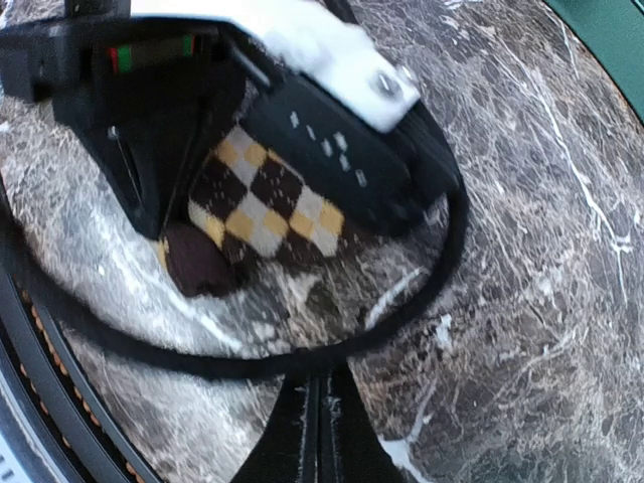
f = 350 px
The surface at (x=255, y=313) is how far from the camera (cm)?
about 17.5 centimeters
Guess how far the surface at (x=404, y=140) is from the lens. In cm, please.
about 7.3 centimeters
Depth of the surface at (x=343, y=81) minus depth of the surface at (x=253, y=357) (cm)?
about -9.8 centimeters
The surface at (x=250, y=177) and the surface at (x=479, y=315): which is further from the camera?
the surface at (x=479, y=315)
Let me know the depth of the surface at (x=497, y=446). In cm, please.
about 16.2 centimeters
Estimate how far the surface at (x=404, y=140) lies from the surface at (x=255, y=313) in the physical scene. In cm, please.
about 12.9 centimeters
